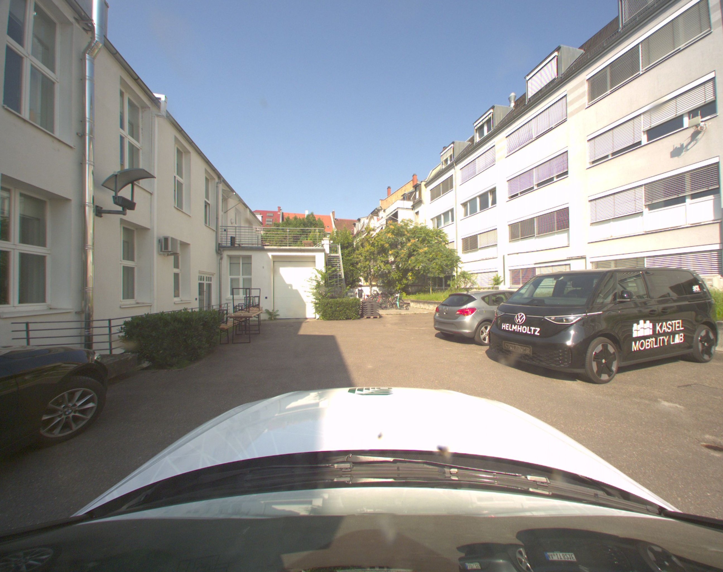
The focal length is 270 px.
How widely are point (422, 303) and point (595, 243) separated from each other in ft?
32.7

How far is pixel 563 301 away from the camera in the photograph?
4820 mm

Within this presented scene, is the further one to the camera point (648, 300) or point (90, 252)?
point (90, 252)

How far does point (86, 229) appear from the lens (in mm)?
6124

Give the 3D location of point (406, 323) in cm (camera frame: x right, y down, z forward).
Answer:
(181, 175, 1232)

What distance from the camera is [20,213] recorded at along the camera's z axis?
17.5 ft

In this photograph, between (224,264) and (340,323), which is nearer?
(340,323)

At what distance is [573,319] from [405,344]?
400cm

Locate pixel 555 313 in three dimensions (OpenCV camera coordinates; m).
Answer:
(3.22, 0.48, 4.62)

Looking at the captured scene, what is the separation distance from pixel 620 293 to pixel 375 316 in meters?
11.2

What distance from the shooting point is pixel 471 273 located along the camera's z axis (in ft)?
73.9

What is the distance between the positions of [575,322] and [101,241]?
10.4 metres

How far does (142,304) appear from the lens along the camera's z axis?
856cm

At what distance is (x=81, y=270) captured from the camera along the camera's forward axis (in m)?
6.21

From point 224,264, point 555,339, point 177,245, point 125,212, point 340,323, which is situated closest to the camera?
point 555,339

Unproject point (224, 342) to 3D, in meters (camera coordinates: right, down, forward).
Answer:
(-4.05, 1.63, 7.72)

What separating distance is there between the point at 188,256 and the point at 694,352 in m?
15.5

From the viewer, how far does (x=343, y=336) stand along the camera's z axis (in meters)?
8.65

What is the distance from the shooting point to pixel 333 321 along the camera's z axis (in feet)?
42.6

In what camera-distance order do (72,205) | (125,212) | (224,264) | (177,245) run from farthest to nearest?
(224,264) → (177,245) → (125,212) → (72,205)

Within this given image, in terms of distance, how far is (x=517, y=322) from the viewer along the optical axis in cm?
504

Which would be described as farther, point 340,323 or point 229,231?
point 229,231

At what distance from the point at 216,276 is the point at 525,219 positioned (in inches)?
746
